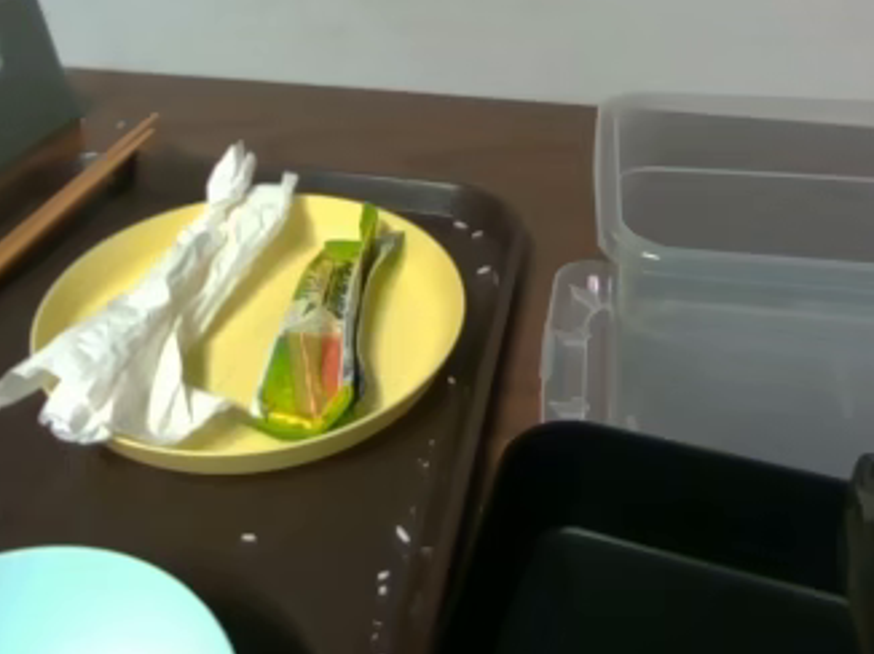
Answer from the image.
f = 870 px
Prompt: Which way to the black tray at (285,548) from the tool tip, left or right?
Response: Left

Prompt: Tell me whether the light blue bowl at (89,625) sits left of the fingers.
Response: Yes

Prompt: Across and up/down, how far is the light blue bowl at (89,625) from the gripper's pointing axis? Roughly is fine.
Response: 9 centimeters left; 13 centimeters down

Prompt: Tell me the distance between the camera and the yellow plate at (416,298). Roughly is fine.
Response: About 39 centimeters

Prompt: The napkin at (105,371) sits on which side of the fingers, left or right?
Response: Left

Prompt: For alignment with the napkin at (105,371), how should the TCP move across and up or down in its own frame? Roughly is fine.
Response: 11 centimeters left; 11 centimeters down

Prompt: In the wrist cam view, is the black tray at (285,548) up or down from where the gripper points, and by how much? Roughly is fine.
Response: 15 centimeters down

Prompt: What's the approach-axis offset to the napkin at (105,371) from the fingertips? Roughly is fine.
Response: About 19 centimeters

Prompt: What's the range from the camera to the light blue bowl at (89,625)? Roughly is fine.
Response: About 24 centimeters

